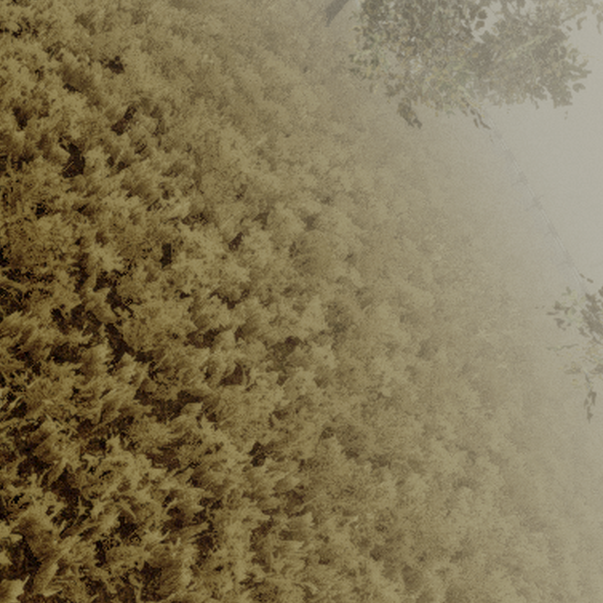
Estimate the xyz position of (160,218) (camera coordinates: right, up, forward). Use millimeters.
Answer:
(-1636, 979, 5814)

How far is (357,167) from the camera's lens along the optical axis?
1061cm

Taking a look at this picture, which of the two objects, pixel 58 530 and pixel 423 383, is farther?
pixel 423 383

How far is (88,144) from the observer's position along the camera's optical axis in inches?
207

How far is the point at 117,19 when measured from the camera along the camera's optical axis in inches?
263

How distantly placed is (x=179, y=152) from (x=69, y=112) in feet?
5.54

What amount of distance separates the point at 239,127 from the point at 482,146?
24737 mm

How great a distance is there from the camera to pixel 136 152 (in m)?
6.31

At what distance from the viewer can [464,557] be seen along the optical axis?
7.63 m

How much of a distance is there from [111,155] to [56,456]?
11.8ft

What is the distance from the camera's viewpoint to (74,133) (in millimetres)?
5101

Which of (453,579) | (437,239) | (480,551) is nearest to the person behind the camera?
(453,579)

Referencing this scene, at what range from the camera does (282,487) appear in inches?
215

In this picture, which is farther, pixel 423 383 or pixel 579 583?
pixel 579 583

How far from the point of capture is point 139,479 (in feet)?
12.3

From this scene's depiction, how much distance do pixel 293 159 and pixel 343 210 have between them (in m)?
1.45

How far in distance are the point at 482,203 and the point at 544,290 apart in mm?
4547

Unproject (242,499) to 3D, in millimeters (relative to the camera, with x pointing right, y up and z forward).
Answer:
(-546, -1781, 4750)

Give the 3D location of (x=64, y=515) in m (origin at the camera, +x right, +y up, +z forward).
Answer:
(-1.75, -1.56, 3.80)

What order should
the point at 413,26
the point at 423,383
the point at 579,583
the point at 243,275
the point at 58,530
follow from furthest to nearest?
the point at 413,26 > the point at 579,583 > the point at 423,383 > the point at 243,275 > the point at 58,530

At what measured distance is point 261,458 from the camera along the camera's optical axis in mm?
5577

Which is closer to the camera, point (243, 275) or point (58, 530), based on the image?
point (58, 530)

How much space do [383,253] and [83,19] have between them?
20.5 feet
